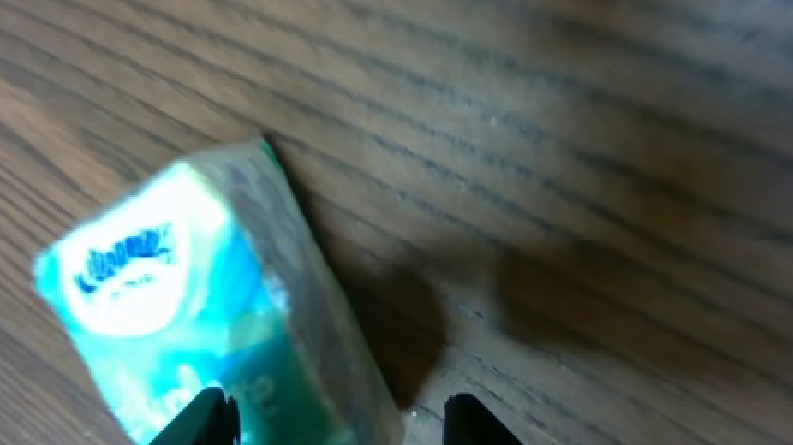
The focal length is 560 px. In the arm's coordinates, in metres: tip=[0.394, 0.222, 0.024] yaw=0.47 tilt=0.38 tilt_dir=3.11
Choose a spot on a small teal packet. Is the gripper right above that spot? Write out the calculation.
Small teal packet: pixel (189, 286)
Where the gripper would land: (380, 372)
Offset right in the picture ≈ -0.030 m
Offset up in the picture ≈ 0.021 m
Picture right, in the arm's axes = (cos(yaw), sin(yaw)) = (cos(0.47), sin(0.47)) = (0.892, 0.453)
Picture up, in the arm's axes = (-sin(yaw), cos(yaw)) = (-0.453, 0.892)
Move = offset right · picture right + offset up · picture up = -0.030 · (0.892, 0.453) + 0.021 · (-0.453, 0.892) = (-0.036, 0.005) m
New position = tip + move = (0.394, 0.222) + (-0.036, 0.005) = (0.358, 0.227) m
Distance to move = √((-0.036)² + 0.005²) = 0.036 m
Lined up (within 0.02 m)? 0.036 ≥ 0.02, so no
